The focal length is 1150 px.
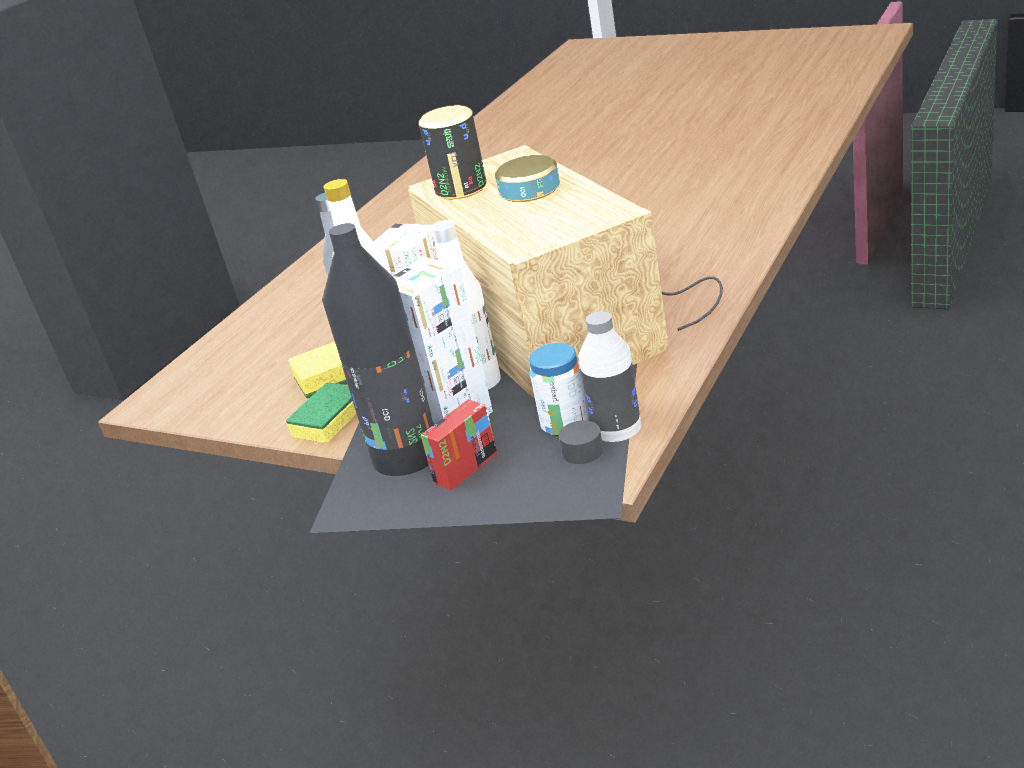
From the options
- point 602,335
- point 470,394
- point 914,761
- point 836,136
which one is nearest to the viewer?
point 602,335

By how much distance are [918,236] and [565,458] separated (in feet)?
6.410

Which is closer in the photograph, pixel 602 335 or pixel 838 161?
pixel 602 335

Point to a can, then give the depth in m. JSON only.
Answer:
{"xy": [527, 178], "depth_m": 1.507}

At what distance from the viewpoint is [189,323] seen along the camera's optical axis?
3.685 metres

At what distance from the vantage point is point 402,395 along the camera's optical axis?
1.343 metres

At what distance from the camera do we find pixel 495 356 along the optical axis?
152.7 centimetres

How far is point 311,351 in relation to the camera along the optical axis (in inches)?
64.59

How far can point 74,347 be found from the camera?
11.252ft

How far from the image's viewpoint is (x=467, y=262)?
1.523 meters

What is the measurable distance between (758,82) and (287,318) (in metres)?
1.134

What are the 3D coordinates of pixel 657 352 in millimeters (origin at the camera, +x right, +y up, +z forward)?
(193, 42, 1523)

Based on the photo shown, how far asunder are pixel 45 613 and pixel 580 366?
183.6 centimetres

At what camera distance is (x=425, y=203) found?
1.594 meters

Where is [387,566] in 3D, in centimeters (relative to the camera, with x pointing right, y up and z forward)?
(-28.0, -41.0, 257.6)

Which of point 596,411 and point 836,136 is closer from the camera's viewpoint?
point 596,411

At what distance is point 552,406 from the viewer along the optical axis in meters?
1.375

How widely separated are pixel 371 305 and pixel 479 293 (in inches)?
8.92
